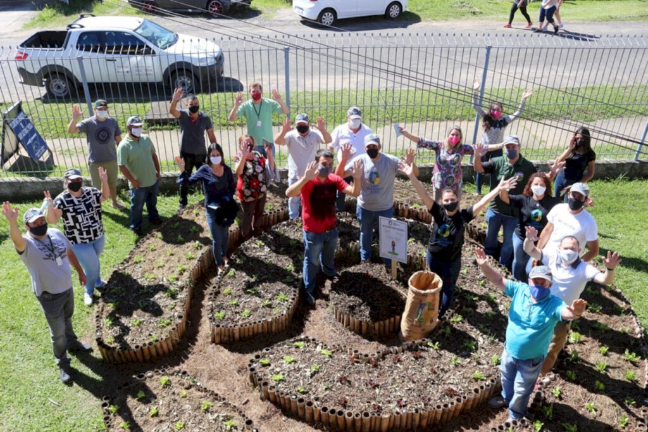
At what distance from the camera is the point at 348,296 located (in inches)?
293

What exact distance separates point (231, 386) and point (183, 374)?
0.56 meters

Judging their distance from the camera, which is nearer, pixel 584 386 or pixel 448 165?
pixel 584 386

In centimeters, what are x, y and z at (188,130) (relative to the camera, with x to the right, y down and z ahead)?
(-224, -140, 927)

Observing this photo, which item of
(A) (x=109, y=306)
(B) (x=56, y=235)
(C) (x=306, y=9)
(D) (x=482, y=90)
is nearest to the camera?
(B) (x=56, y=235)

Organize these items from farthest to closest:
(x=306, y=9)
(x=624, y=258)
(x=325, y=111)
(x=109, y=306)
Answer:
(x=306, y=9), (x=325, y=111), (x=624, y=258), (x=109, y=306)

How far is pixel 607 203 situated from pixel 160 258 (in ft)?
26.0

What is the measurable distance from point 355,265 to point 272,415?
288 centimetres

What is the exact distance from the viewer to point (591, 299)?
7551 millimetres

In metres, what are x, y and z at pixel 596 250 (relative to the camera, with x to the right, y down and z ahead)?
(3.10, 0.39, 6.40)

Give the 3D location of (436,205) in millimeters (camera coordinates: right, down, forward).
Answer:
(1300, -121, 6504)

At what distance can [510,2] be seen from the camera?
2444cm

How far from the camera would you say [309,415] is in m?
5.95

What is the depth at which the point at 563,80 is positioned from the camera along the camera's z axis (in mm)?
15438

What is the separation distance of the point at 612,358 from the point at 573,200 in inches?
76.8

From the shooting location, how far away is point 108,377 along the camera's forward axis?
6.53 m

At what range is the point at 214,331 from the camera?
22.8 feet

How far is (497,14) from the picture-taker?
75.0 feet

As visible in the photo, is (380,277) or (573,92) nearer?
(380,277)

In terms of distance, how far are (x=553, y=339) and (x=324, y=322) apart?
2815mm

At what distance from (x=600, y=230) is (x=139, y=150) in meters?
7.58

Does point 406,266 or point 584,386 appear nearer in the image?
point 584,386

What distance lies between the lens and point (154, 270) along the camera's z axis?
8.04 m
